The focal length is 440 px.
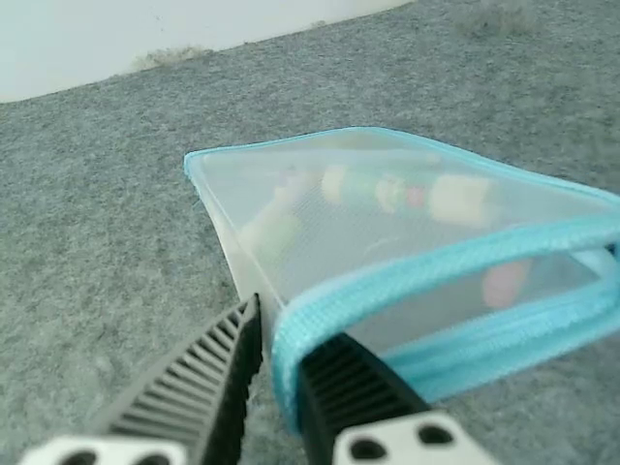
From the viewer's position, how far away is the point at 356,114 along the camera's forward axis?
0.31 metres

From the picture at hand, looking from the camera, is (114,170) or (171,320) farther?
(114,170)

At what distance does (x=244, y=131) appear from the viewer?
30.8cm

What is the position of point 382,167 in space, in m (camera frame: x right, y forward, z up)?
(0.043, 0.250, 0.037)

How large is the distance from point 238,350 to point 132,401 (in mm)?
26

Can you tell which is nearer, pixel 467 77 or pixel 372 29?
pixel 467 77

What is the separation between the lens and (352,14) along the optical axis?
413mm

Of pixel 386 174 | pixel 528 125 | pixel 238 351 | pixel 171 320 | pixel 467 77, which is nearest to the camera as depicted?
pixel 238 351

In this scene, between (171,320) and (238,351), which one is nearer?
(238,351)

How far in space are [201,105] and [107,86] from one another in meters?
0.09

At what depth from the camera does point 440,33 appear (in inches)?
14.70

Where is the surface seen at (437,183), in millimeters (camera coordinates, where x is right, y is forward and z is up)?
(71, 239, 27)

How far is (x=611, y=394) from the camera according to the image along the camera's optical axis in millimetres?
178

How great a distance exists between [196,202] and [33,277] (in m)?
0.10

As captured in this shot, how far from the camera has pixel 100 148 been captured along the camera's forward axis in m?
0.31

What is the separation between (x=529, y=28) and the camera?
1.201 feet

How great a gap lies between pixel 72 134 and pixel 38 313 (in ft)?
0.50

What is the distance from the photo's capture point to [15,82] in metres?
0.34

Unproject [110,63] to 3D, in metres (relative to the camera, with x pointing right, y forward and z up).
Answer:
(-0.160, 0.358, 0.137)

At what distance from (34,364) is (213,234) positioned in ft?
0.34

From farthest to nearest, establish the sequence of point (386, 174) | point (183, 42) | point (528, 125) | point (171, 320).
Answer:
1. point (183, 42)
2. point (528, 125)
3. point (386, 174)
4. point (171, 320)

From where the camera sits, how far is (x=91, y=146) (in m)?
0.31

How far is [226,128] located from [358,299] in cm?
23.1
